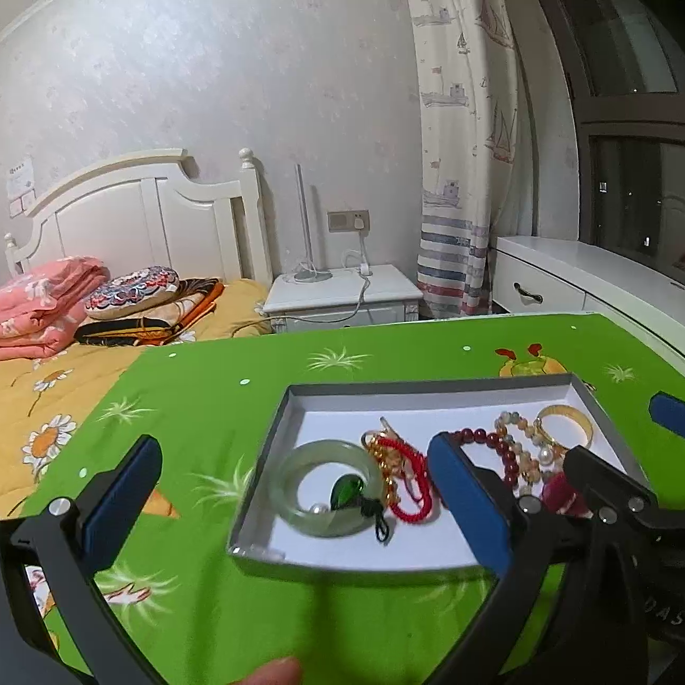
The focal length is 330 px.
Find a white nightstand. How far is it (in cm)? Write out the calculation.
Location: (391, 298)
Endpoints: (264, 305), (419, 290)
Span in the image = √((419 − 264)² + (305 − 290)²) = 156 px
True span ≈ 52.1 cm
Depth = focal length × true span / span in the image = 330 × 52.1 / 156 = 110.2 cm
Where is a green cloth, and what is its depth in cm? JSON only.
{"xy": [201, 617], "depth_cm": 13.7}
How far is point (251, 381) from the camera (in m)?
0.365
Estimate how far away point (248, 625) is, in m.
0.133
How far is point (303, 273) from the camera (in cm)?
131.0
